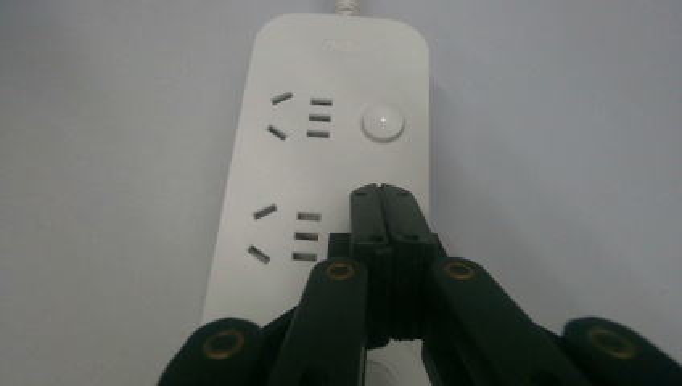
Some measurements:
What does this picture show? A black gripper with its jaws closed is held over a white power strip lying on a plain pale surface.
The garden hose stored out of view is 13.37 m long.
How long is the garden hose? 13.37 m
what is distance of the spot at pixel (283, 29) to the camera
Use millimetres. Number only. 136
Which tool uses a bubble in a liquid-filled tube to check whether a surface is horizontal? A spirit level
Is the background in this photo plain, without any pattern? Yes, the background is plain.
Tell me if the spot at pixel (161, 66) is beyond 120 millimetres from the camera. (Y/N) Y
